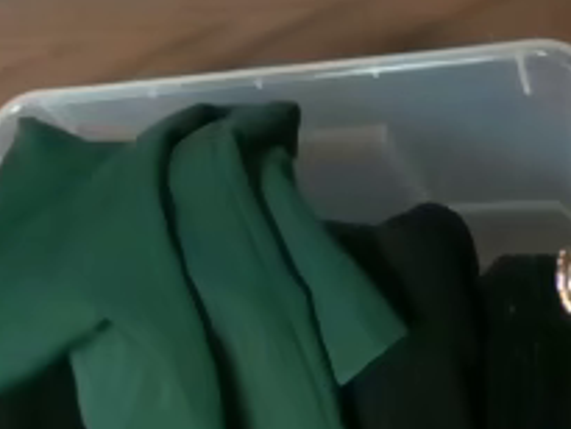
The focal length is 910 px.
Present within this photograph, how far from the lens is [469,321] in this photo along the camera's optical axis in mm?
319

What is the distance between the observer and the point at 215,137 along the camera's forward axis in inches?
13.34

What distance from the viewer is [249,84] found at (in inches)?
15.55

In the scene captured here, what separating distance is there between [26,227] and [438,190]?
0.200 meters

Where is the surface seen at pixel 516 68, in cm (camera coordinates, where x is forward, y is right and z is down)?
(35.3, 9.1, -5.8)

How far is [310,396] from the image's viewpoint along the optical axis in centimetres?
30.4

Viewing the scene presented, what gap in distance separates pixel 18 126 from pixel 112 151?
0.218 feet

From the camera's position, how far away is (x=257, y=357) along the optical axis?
30.8 cm

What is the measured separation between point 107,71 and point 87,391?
11.63 inches

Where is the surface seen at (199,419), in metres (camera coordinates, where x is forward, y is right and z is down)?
(0.306, -0.028, 0.067)

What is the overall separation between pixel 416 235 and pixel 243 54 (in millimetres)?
250

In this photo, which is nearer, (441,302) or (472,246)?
(441,302)

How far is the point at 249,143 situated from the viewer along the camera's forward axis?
0.340 metres

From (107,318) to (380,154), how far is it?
0.545 feet

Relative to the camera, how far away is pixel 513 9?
19.45 inches

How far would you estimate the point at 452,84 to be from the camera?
1.231 ft

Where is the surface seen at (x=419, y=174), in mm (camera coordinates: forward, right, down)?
(444, 66, -20)

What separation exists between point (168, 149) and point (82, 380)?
9.2cm

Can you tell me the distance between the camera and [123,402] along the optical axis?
0.323 metres

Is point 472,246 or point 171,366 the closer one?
point 171,366
